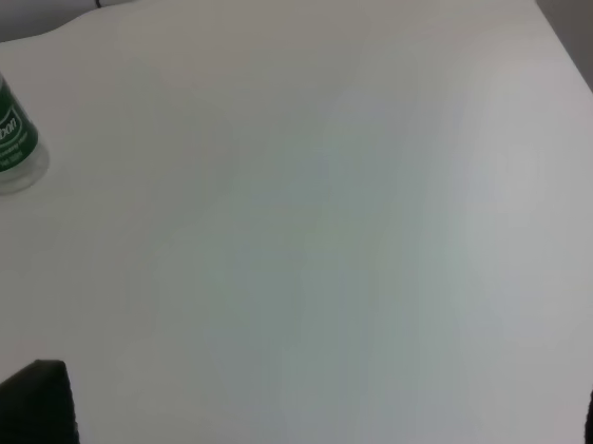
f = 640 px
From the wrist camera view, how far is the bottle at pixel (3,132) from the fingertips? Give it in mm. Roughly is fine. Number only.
332
